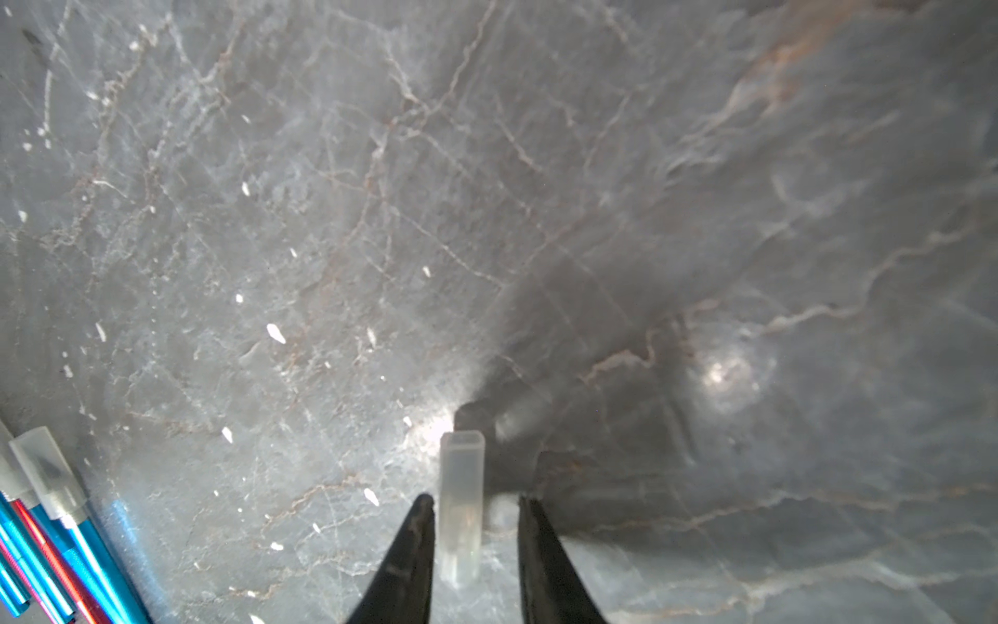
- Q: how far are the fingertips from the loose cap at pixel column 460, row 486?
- Roughly 0.3 inches.
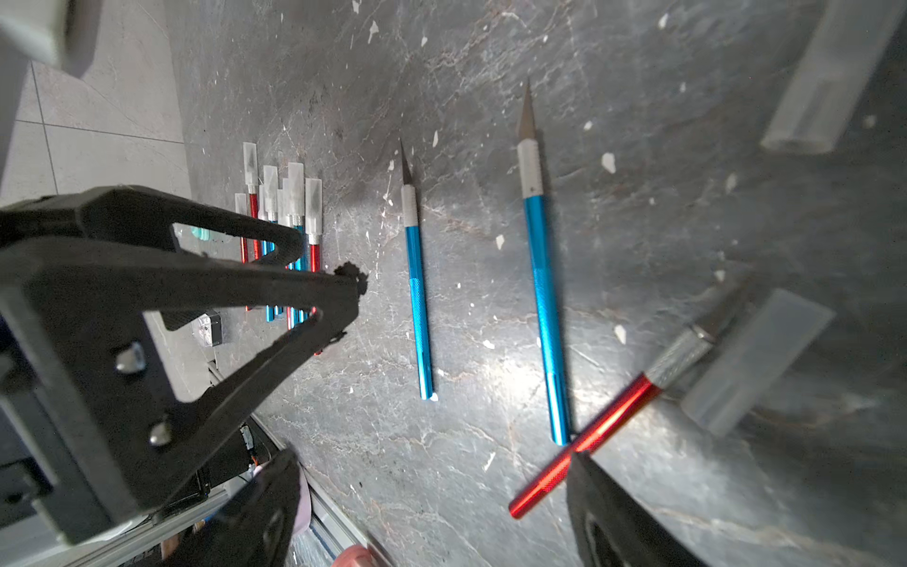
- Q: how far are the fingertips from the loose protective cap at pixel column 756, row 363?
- Roughly 3.8 inches.
